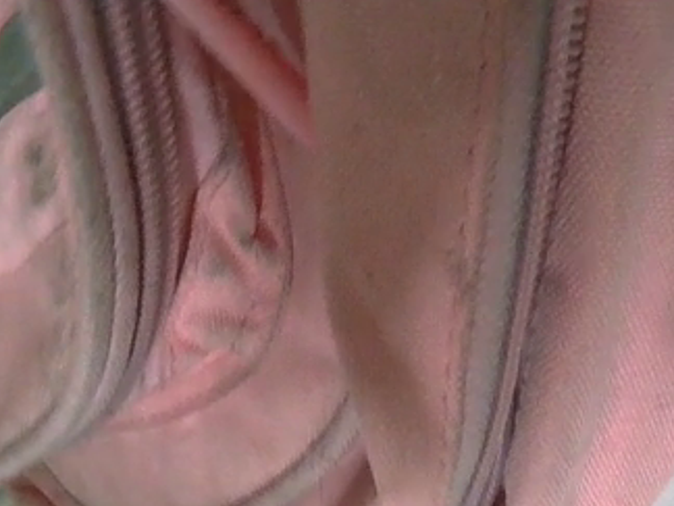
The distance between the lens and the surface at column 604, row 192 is 4.0 inches.
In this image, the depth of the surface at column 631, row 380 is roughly 4.5 inches.
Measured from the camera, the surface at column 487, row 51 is 3.6 inches away.
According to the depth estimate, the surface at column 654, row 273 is 4.3 inches from the camera.
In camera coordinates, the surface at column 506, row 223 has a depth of 3.9 inches.
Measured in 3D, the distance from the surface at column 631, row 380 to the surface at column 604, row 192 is 1.2 inches.
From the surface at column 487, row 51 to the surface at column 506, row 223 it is 0.8 inches.
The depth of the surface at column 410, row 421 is 4.4 inches.
